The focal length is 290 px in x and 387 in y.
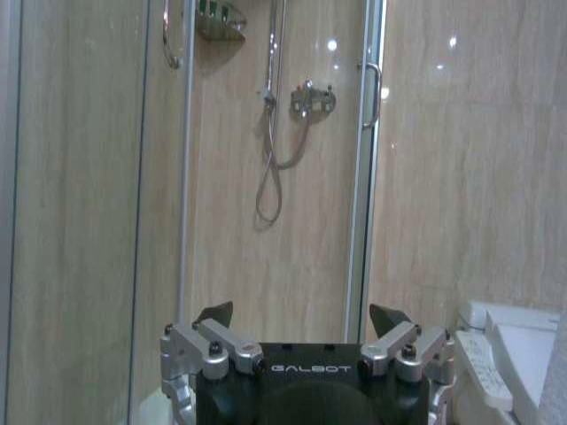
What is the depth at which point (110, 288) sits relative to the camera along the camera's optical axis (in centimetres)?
97.9

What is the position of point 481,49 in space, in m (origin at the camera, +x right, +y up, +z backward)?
(0.823, 0.524, -1.231)

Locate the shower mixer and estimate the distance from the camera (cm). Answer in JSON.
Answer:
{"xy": [309, 97], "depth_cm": 132.8}

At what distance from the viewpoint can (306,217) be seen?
54.41 inches

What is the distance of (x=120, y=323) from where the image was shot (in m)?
1.044

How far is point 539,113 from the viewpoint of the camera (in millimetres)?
1183

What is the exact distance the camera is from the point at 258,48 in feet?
4.741

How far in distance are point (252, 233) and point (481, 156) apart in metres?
1.057

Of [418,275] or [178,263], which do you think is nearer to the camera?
[178,263]

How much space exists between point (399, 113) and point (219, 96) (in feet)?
2.892

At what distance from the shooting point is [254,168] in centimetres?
144.1

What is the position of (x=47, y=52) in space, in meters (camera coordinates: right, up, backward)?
(-0.623, 0.310, -0.743)

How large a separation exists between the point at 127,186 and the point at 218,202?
0.494 meters

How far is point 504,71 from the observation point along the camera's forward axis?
1.212m

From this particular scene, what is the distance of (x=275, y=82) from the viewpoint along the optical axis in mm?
1425

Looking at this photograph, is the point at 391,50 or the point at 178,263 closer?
the point at 178,263

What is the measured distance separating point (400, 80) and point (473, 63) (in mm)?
296

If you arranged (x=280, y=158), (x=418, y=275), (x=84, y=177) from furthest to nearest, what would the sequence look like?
(x=280, y=158) > (x=418, y=275) > (x=84, y=177)
